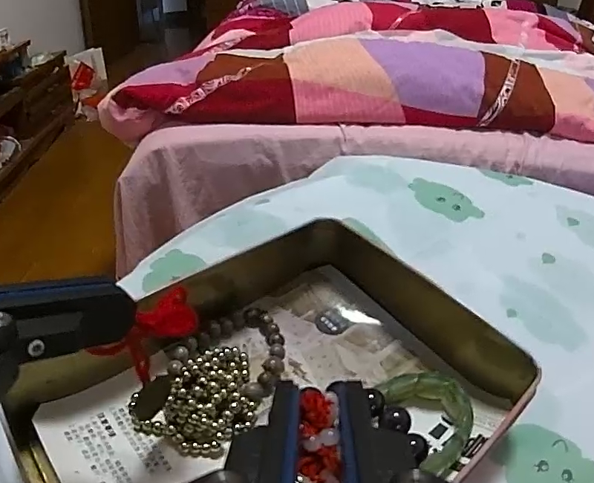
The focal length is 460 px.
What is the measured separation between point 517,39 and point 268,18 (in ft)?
2.54

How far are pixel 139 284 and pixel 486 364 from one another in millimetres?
204

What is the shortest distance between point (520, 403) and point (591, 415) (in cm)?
8.5

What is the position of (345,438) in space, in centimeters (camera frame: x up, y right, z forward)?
(-4.3, 1.1, 9.3)

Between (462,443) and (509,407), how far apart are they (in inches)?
1.46

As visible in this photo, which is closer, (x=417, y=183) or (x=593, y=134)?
(x=417, y=183)

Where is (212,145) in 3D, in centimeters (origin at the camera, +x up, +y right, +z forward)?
(17.7, -15.4, 81.1)

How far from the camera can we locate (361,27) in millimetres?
1006

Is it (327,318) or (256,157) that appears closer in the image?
(327,318)

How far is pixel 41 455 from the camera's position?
16.4cm

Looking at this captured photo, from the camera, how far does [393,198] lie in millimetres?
350

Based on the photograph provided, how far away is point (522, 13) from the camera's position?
1.12 meters

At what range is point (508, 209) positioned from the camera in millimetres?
345

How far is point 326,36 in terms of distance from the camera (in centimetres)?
99.4

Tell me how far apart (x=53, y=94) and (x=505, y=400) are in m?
2.28

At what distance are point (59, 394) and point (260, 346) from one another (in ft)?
0.35

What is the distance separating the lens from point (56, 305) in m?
0.12

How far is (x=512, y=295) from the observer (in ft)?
0.89

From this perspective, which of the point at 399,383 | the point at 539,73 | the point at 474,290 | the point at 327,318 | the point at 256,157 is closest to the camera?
the point at 399,383

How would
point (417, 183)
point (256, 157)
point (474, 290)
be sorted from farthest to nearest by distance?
point (256, 157)
point (417, 183)
point (474, 290)

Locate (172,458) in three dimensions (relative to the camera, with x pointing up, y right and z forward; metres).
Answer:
(-0.095, -0.056, 0.179)

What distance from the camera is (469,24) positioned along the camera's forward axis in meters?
1.04

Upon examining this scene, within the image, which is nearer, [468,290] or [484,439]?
[484,439]
